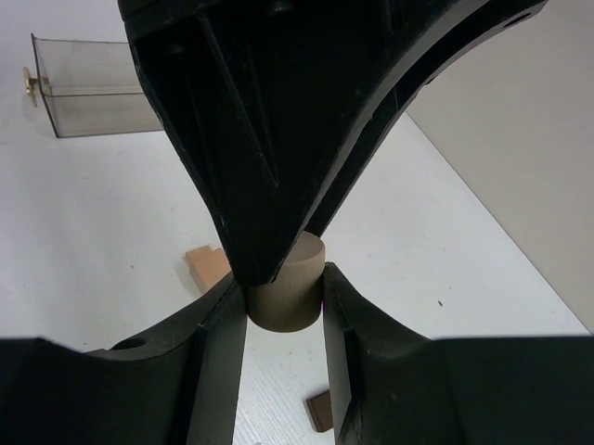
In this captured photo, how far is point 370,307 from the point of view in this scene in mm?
96

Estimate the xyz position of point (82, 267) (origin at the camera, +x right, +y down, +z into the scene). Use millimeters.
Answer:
(-198, 39, 332)

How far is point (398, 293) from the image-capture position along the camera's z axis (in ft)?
1.418

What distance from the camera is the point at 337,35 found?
0.085 meters

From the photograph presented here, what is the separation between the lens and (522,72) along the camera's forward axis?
17.40 inches

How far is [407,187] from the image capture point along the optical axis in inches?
20.59

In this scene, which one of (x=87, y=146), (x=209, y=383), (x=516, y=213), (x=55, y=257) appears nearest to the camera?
(x=209, y=383)

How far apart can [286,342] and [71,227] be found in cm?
23.4

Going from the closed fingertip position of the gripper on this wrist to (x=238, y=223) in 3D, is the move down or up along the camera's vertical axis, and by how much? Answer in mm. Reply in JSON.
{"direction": "up", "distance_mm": 20}

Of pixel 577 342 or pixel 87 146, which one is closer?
pixel 577 342

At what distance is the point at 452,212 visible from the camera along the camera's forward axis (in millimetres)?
528

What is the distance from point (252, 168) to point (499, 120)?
488 mm

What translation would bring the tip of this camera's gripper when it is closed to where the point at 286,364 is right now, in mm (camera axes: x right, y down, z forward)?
(-7, 115, 202)

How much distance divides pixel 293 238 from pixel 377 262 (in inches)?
13.64

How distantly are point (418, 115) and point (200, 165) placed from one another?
0.548 m

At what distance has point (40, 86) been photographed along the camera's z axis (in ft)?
1.141

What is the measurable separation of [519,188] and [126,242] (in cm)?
49.7

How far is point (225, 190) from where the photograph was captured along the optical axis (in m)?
0.113

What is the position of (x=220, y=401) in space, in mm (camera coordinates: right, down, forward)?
(-20, 45, 93)

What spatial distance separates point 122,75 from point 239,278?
431 millimetres

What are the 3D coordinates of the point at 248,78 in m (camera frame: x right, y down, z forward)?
(-0.013, -0.038, 0.094)

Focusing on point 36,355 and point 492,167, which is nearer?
point 36,355

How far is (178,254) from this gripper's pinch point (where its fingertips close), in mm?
248

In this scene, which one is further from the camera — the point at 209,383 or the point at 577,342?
the point at 209,383

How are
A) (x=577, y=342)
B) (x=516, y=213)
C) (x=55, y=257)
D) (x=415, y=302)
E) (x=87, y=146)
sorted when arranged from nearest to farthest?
(x=577, y=342) → (x=55, y=257) → (x=87, y=146) → (x=415, y=302) → (x=516, y=213)

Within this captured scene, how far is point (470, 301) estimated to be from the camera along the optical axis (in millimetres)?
461

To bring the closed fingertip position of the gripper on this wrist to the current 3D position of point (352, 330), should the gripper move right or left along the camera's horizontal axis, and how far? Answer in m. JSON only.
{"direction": "right", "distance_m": 0.017}
